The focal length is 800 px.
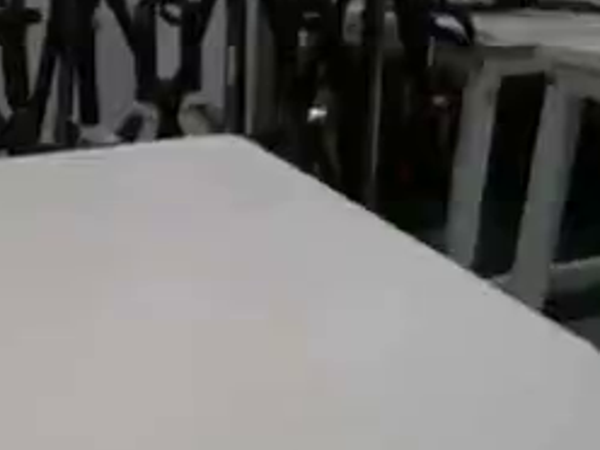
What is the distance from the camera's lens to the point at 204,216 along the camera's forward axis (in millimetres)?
554

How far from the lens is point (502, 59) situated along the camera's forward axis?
1386 mm

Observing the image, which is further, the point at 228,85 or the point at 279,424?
the point at 228,85

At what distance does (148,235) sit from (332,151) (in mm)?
900

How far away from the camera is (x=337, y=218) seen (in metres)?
0.56

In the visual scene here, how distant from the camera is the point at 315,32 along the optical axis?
138.4cm

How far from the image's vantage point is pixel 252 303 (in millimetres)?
432

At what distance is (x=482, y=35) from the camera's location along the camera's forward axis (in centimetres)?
145.0

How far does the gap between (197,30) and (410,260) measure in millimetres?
1015

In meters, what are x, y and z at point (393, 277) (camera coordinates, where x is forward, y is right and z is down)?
(0.472, 0.050, 0.030)

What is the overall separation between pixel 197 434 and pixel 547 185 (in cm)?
110.1

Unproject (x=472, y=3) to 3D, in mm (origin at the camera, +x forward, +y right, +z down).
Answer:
(1844, 344, -454)

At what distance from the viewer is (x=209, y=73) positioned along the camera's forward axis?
4.970ft

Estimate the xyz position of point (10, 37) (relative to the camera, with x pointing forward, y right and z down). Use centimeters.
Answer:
(112.4, -41.2, -27.1)

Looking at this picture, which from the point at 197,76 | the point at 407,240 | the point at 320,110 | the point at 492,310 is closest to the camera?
the point at 492,310

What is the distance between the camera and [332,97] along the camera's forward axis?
4.700ft

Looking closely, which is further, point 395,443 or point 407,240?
point 407,240

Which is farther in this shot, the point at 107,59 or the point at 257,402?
the point at 107,59

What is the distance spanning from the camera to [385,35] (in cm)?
146.0

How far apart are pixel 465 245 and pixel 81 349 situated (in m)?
1.26

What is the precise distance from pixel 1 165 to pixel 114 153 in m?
0.10

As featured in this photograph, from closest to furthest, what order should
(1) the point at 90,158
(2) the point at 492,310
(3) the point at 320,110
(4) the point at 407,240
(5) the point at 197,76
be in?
(2) the point at 492,310
(4) the point at 407,240
(1) the point at 90,158
(3) the point at 320,110
(5) the point at 197,76

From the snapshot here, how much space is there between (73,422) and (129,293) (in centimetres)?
12.6
